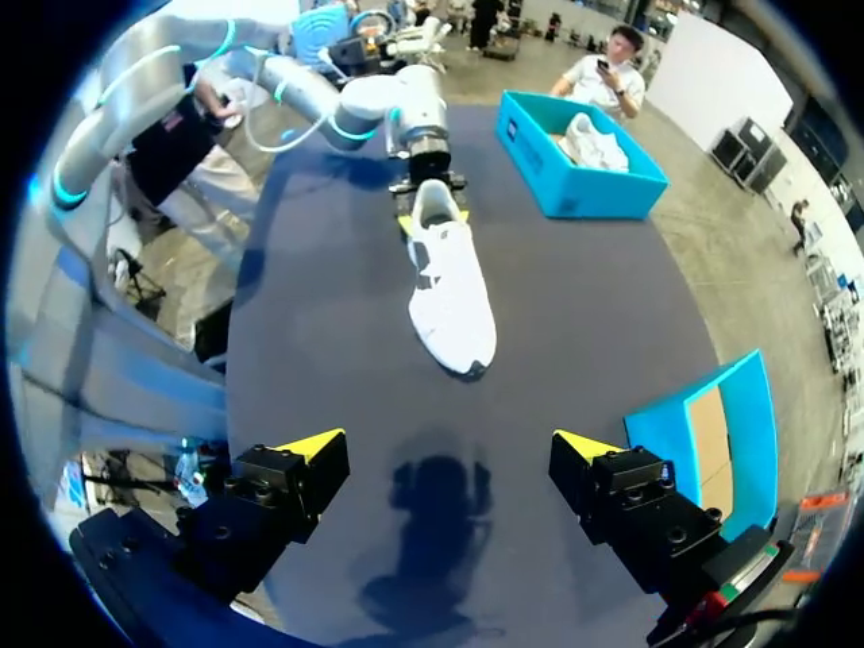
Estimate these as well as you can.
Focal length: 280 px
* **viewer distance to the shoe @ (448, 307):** 36.5 centimetres.
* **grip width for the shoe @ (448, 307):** 9.4 centimetres.
